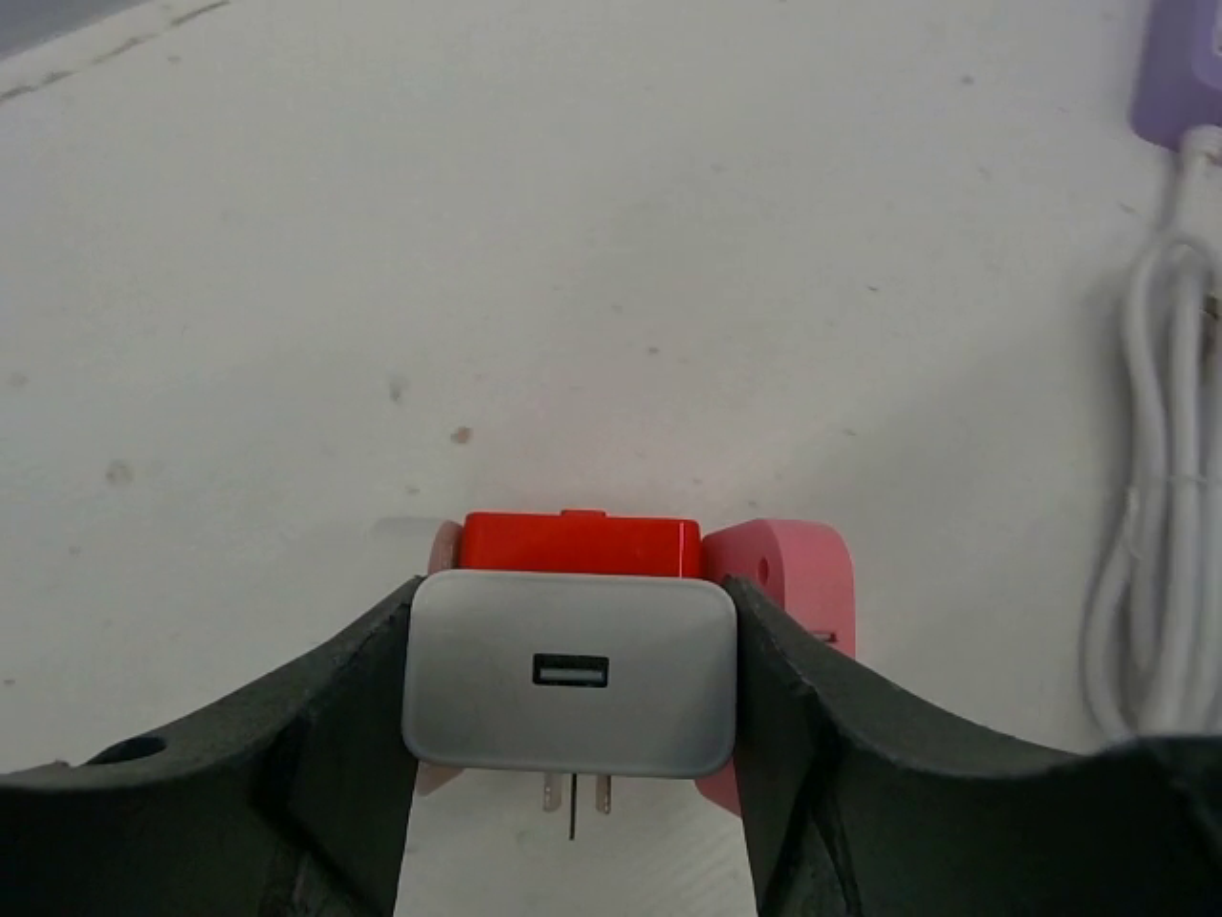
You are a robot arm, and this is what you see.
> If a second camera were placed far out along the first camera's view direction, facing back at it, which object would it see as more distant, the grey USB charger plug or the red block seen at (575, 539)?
The grey USB charger plug.
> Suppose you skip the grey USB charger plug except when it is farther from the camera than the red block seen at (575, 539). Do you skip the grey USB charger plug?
Yes.
